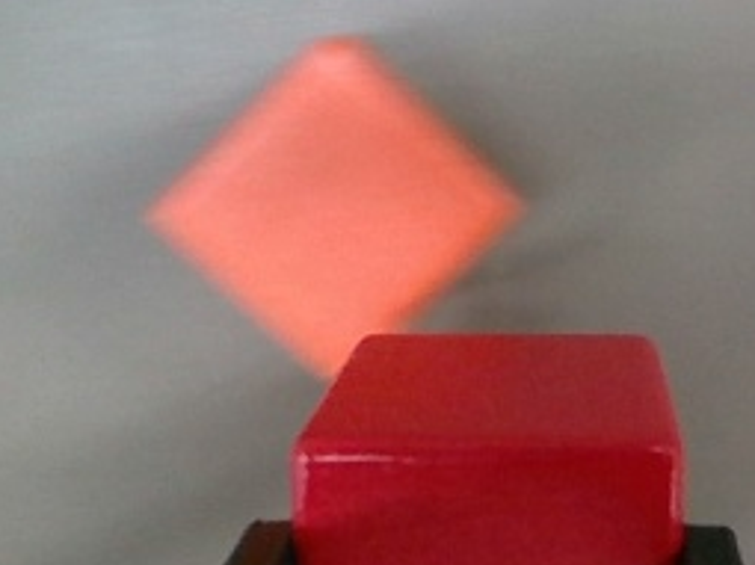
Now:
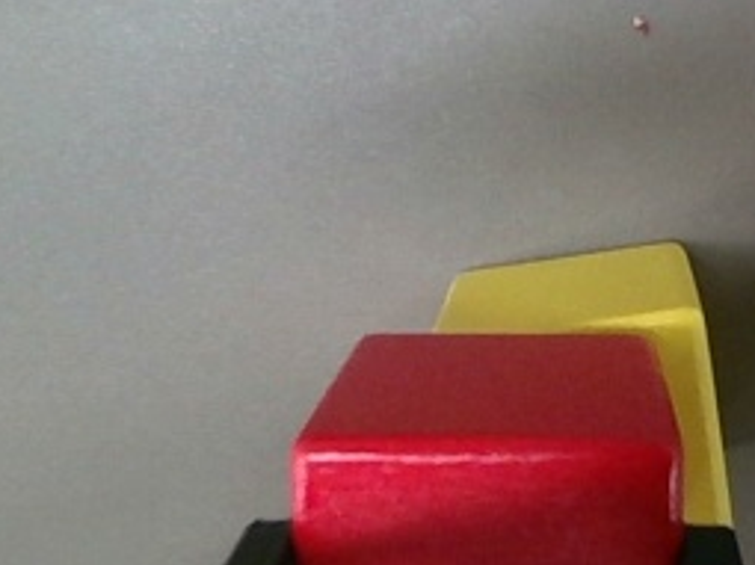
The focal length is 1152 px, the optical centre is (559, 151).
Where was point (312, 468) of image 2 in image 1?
moved
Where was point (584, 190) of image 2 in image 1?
out of view
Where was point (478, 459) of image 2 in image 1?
moved
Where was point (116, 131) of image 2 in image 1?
out of view
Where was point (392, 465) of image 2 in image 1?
moved
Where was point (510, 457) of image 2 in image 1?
moved
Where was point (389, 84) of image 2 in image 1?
out of view
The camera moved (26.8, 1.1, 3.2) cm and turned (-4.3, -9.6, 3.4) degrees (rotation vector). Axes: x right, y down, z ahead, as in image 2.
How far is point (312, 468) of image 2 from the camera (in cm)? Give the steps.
In image 1: it moved, so can't triangulate
Depth ≈ 14.8 cm
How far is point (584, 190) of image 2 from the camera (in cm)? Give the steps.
In image 1: out of view, so can't triangulate
Depth ≈ 24.4 cm
